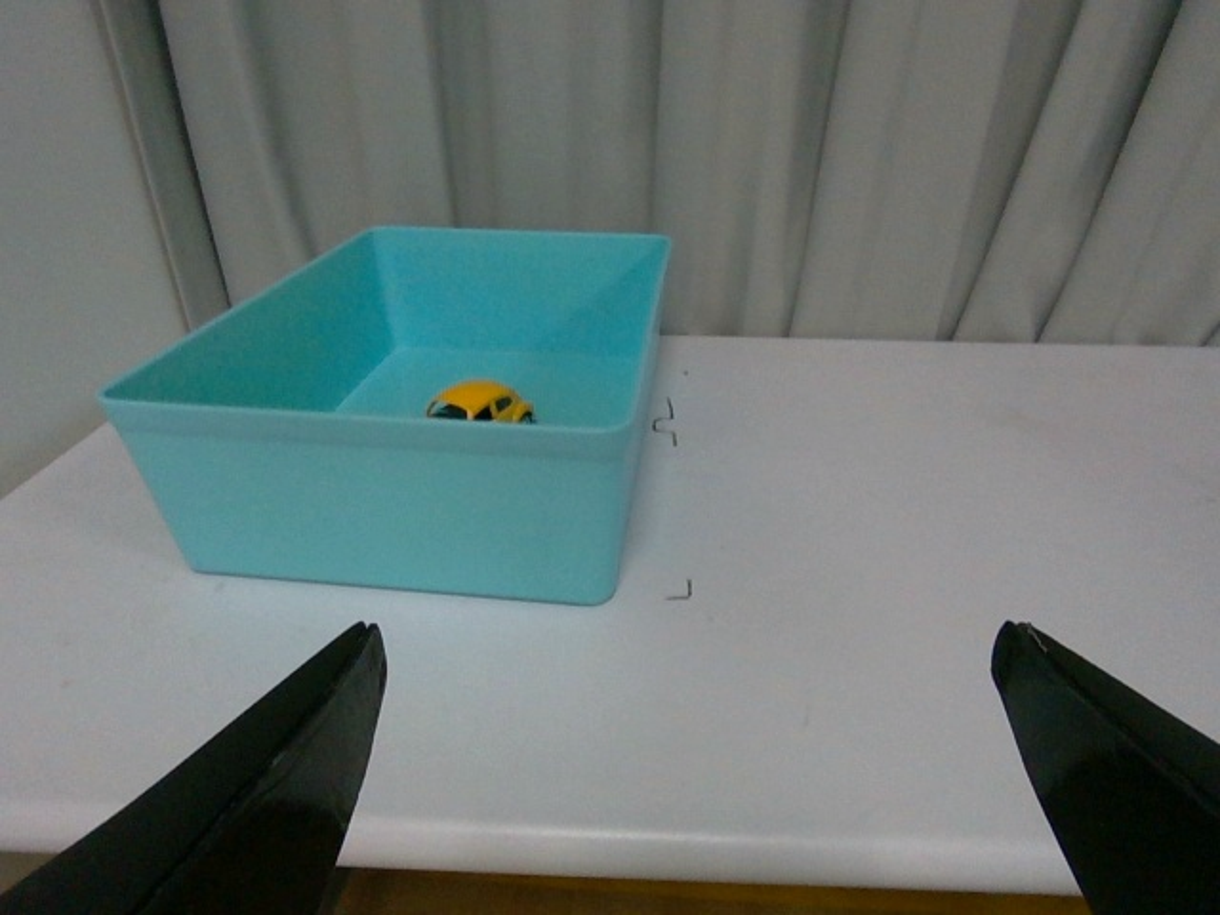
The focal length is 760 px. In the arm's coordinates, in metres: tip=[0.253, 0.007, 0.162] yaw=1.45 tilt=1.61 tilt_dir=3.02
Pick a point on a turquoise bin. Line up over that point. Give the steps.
Turquoise bin: at (384, 504)
Where the gripper would land: below the picture
Gap right in the picture ≈ -0.111 m
Gap up in the picture ≈ 0.226 m
Picture right, in the arm's axes = (cos(yaw), sin(yaw)) = (cos(1.45), sin(1.45)) = (0.121, 0.993)
Picture up, in the arm's axes = (-sin(yaw), cos(yaw)) = (-0.993, 0.121)
Move = gap right × picture right + gap up × picture up = -0.111 × (0.121, 0.993) + 0.226 × (-0.993, 0.121) = (-0.238, -0.083) m
Target = tip + move = (0.253, 0.007) + (-0.238, -0.083) = (0.015, -0.076) m
Length of the move = √((-0.238)² + (-0.083)²) = 0.252 m
Lined up already (within 0.02 m)? 0.252 ≥ 0.02, so no
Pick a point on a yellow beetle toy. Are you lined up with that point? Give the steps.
Yellow beetle toy: at (479, 401)
Where the gripper would land: below the picture
Gap right in the picture ≈ -0.090 m
Gap up in the picture ≈ 0.380 m
Picture right, in the arm's axes = (cos(yaw), sin(yaw)) = (cos(1.45), sin(1.45)) = (0.121, 0.993)
Picture up, in the arm's axes = (-sin(yaw), cos(yaw)) = (-0.993, 0.121)
Move = gap right × picture right + gap up × picture up = -0.090 × (0.121, 0.993) + 0.380 × (-0.993, 0.121) = (-0.388, -0.043) m
Target = tip + move = (0.253, 0.007) + (-0.388, -0.043) = (-0.135, -0.036) m
Length of the move = √((-0.388)² + (-0.043)²) = 0.390 m
Lined up (within 0.02 m)? 0.390 ≥ 0.02, so no
